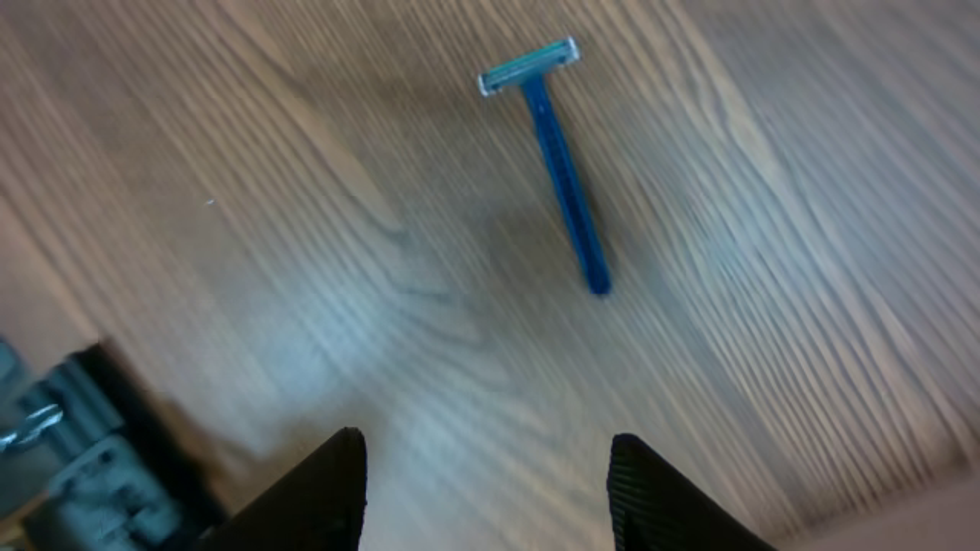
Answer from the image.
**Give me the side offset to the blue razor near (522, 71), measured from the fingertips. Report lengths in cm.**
Right by 1.4 cm

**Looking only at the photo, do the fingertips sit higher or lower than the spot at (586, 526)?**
Higher

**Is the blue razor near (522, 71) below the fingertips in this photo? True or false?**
False

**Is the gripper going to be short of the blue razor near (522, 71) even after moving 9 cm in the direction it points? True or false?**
True

